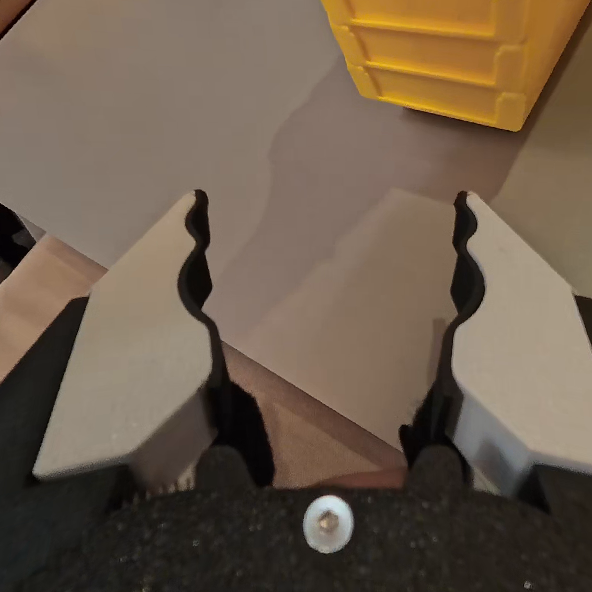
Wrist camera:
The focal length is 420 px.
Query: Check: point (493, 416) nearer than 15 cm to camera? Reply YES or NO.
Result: YES
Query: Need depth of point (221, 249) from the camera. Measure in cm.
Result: 29.1 cm
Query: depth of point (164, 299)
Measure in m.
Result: 0.092 m
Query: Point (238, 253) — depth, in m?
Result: 0.282 m
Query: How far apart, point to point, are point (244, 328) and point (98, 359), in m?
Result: 0.178 m
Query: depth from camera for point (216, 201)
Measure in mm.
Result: 311 mm
